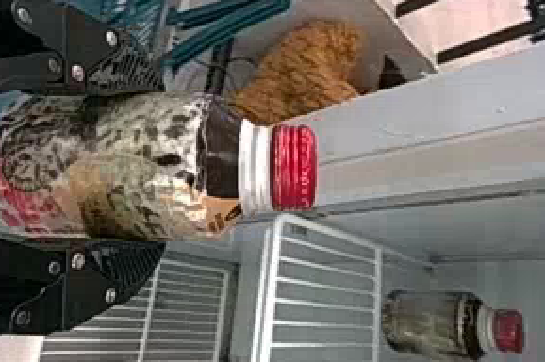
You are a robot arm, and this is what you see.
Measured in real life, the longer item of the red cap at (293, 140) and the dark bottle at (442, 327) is the dark bottle.
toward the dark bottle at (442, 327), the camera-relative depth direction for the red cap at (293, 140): farther
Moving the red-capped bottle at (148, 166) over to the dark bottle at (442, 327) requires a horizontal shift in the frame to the right.
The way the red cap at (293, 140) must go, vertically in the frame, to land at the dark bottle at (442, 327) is down.
